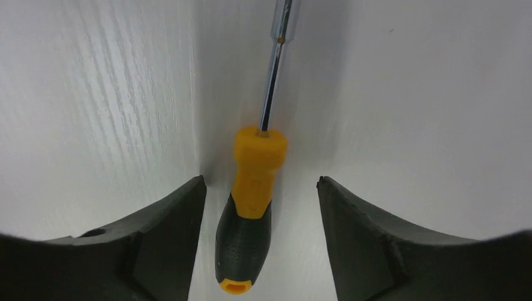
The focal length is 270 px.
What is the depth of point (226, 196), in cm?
16.7
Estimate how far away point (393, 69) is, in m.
0.140
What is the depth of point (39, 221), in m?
0.159
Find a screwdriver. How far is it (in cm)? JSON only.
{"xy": [261, 143], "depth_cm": 13.2}
